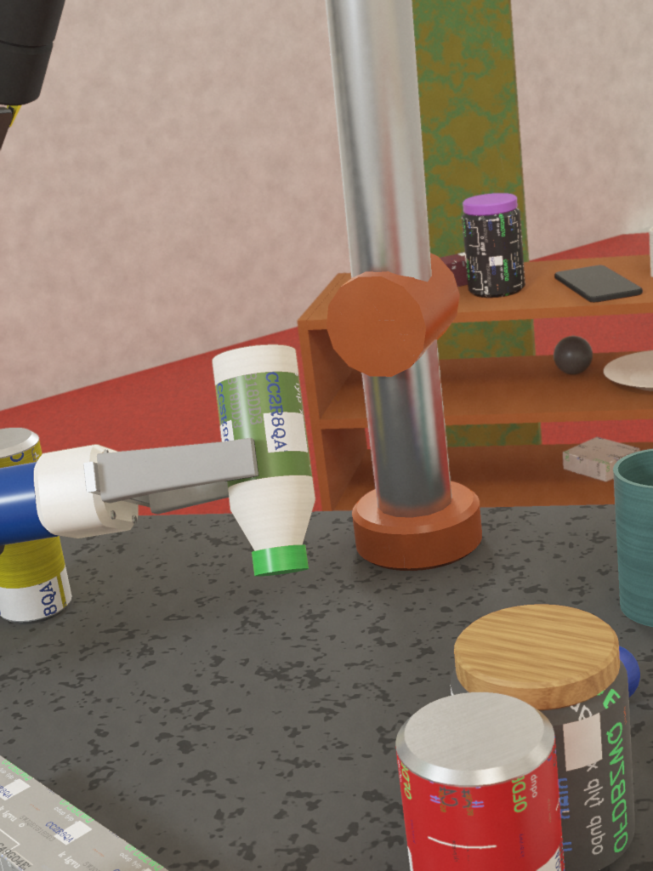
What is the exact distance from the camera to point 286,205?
14.376ft

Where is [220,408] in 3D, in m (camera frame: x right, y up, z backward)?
(-0.059, 0.015, -0.754)

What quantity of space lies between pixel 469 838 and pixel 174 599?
472 millimetres

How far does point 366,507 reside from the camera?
101.0 cm

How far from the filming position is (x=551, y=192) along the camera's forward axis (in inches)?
194.40

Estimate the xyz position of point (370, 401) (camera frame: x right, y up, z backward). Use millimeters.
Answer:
(31, 24, -967)

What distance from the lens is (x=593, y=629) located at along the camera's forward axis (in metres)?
0.65

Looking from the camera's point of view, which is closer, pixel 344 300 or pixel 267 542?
pixel 267 542

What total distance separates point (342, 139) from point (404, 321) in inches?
5.02

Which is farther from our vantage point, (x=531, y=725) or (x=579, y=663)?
(x=579, y=663)

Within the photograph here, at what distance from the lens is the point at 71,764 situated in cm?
79.9

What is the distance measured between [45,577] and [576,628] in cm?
44.6

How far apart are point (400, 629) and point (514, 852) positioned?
35.8 cm

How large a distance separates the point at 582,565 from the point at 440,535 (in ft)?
0.33

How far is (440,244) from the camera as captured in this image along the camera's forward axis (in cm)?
267.4

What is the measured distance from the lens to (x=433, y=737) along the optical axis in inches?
22.20

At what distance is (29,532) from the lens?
77.1 centimetres

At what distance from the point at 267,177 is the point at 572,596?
3.55 metres

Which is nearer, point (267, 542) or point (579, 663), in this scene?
point (579, 663)

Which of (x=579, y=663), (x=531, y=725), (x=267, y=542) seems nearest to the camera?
(x=531, y=725)

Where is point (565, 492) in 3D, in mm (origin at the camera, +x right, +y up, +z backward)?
(335, -80, -1903)

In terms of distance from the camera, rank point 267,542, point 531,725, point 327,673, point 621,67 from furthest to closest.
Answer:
point 621,67 → point 327,673 → point 267,542 → point 531,725

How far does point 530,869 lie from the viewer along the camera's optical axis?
0.56m
